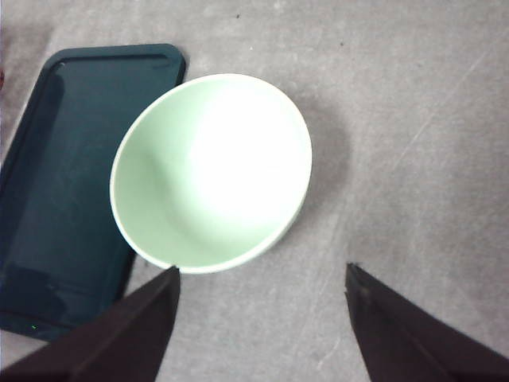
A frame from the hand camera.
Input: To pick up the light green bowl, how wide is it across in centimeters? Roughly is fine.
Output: Around 13 centimeters.
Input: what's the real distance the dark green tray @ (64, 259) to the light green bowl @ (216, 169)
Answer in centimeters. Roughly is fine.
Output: Around 14 centimeters.
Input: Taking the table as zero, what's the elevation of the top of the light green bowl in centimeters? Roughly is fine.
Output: Around 6 centimeters.
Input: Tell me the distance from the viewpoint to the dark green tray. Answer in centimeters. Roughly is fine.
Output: Around 29 centimeters.
